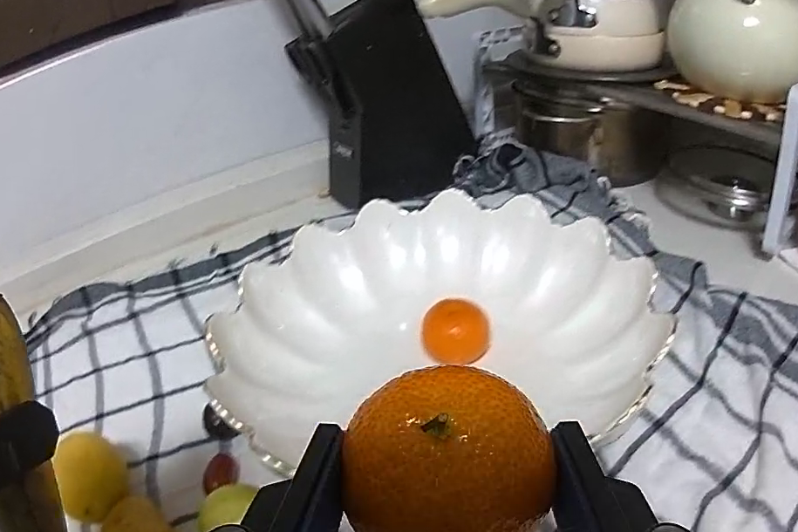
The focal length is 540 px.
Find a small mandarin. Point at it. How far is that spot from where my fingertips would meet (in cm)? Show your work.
Where the fingertips would meet: at (450, 442), depth ~ 12.9 cm
Small mandarin: at (455, 330), depth ~ 34.6 cm
Ahead = object depth - fingertip depth = 34.6 - 12.9 = 21.7 cm
Right of the fingertips ~ 0.5 cm
Down from the fingertips ~ -1.4 cm
Distance = sqrt(ahead**2 + right**2 + down**2) = sqrt(21.7**2 + 0.5**2 + (-1.4)**2) = 21.8 cm
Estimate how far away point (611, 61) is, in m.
0.523
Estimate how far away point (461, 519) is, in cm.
9.4
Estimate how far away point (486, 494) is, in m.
0.095
